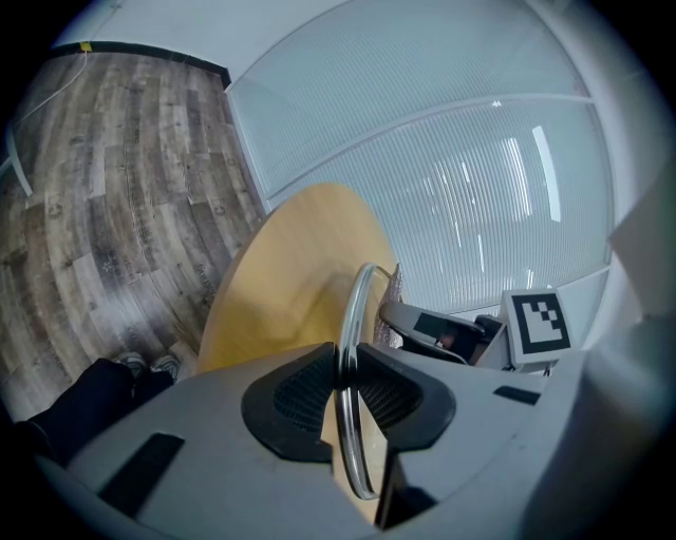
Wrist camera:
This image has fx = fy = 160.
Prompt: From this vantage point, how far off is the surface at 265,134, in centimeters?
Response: about 78.5 cm

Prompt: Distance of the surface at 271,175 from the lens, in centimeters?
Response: about 88.7 cm

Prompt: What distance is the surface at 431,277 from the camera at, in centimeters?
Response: about 80.2 cm

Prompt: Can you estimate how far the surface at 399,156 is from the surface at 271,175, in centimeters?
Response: about 76.7 cm

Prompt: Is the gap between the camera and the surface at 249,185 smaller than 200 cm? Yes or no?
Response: yes

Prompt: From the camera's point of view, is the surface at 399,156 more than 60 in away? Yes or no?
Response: no

